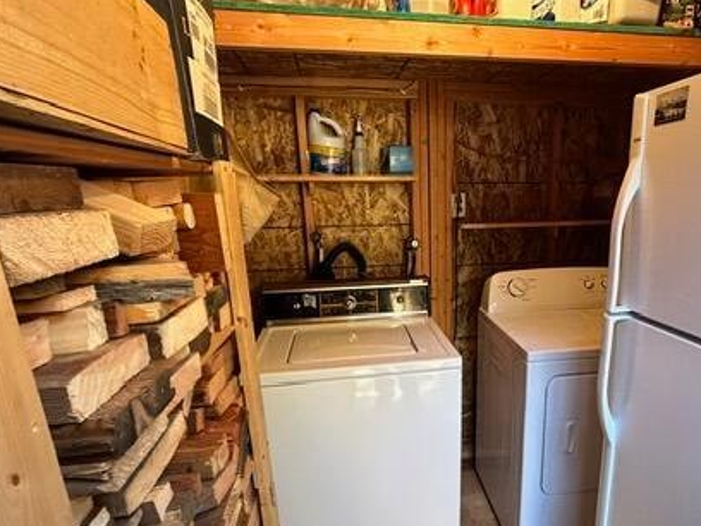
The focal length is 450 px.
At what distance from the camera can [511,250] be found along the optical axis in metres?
2.36

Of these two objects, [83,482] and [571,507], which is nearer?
[83,482]

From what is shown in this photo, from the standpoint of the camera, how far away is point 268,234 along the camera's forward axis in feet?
7.69

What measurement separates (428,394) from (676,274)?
95 centimetres

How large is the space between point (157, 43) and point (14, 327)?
0.52 metres

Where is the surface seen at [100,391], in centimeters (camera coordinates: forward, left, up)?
(61, 30, -16)

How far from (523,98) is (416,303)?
1.15 metres

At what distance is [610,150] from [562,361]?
4.36 feet

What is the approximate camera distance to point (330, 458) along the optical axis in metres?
1.61

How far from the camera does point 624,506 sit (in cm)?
101

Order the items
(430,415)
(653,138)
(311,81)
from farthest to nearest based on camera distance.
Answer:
(311,81) > (430,415) > (653,138)

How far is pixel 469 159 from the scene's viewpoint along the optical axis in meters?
2.29

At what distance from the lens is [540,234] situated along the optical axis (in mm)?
2360

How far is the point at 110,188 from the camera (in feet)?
2.89

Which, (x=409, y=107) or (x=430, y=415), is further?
(x=409, y=107)

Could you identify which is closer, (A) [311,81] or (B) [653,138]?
(B) [653,138]

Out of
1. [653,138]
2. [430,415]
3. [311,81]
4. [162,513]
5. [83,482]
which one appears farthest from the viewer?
[311,81]

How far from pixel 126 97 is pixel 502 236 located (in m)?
2.00

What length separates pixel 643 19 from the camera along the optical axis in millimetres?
1483

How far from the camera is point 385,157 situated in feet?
7.40

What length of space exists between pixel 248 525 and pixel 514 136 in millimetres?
2058

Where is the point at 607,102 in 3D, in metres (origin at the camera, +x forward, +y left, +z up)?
(2.20, -1.32, 0.81)

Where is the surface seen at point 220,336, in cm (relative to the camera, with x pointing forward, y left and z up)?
(109, 28, -18)
